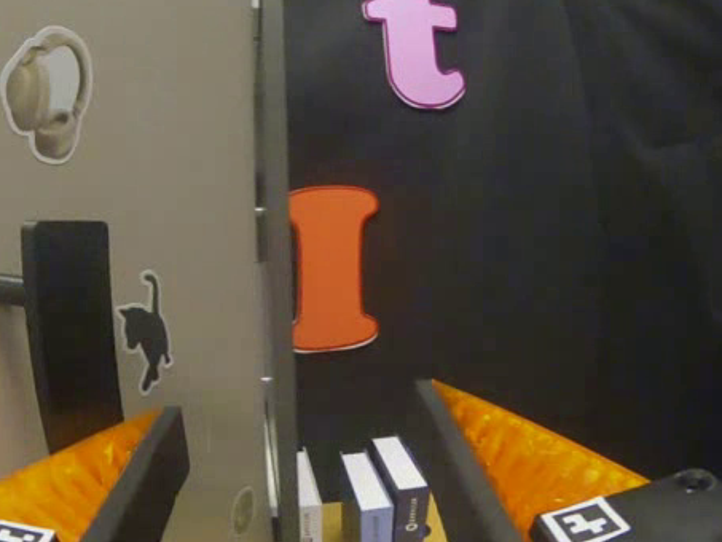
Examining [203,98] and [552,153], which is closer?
[203,98]

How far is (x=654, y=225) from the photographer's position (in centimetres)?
87.1

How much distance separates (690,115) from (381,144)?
0.599m

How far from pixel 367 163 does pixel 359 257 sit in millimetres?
188

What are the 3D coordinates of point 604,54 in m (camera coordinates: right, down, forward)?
(0.532, -0.474, 0.888)

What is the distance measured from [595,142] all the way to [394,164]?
0.442 meters

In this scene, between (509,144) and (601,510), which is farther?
(509,144)

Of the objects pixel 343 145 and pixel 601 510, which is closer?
pixel 601 510

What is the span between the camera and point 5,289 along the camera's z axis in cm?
11.9

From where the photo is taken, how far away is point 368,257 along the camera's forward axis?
89.7 centimetres

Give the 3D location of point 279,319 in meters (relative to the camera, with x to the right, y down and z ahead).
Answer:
(-0.055, 0.039, 0.347)

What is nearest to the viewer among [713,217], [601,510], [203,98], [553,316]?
[601,510]

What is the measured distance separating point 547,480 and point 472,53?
0.978 meters

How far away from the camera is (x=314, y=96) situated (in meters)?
0.845

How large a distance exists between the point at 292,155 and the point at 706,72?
79.4cm

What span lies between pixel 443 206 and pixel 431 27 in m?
0.397

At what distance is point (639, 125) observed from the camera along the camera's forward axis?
2.821ft

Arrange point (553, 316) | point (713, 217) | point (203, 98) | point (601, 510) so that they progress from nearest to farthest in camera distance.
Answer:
point (601, 510)
point (203, 98)
point (713, 217)
point (553, 316)

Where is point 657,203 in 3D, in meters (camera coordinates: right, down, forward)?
(0.576, -0.117, 0.856)

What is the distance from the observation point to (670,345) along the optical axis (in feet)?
2.823

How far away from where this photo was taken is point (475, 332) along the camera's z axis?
95.4 centimetres

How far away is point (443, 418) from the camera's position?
137 mm

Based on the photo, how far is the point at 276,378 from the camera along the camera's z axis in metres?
0.350
